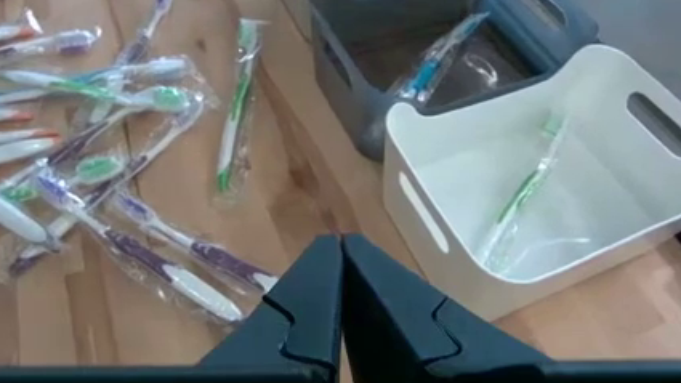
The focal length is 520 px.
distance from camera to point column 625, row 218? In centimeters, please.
39.5
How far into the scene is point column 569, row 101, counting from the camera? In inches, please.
16.3
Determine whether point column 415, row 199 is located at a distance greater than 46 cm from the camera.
no
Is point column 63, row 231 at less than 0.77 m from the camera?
yes
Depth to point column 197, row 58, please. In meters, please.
0.461
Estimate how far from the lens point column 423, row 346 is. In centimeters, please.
6.4
